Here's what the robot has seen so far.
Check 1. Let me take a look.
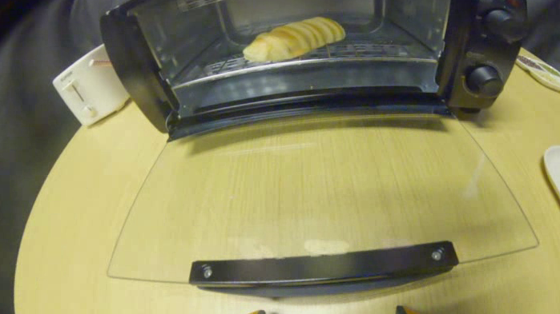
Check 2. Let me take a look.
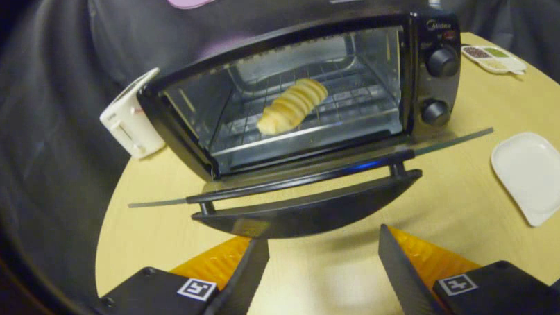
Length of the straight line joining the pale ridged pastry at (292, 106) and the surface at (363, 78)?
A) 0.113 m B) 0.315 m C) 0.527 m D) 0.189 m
D) 0.189 m

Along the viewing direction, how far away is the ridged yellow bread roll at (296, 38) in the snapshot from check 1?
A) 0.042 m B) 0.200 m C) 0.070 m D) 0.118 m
B) 0.200 m

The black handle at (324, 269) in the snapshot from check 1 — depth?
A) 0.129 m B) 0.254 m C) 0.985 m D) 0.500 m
A) 0.129 m

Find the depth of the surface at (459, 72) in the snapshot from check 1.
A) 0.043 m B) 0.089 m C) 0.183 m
C) 0.183 m

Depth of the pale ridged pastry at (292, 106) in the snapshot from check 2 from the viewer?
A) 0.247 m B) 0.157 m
A) 0.247 m

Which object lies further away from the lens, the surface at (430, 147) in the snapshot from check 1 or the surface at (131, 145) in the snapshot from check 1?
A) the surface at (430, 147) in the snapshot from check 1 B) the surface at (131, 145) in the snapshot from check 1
B) the surface at (131, 145) in the snapshot from check 1

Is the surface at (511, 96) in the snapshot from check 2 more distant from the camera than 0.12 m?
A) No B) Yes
B) Yes

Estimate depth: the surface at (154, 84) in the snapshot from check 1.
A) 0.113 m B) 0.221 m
B) 0.221 m

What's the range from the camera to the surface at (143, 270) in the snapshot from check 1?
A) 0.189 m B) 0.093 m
A) 0.189 m

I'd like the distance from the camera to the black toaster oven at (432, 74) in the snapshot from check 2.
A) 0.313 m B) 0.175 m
B) 0.175 m

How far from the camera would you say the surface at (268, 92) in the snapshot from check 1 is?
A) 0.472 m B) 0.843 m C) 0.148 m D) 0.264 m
D) 0.264 m

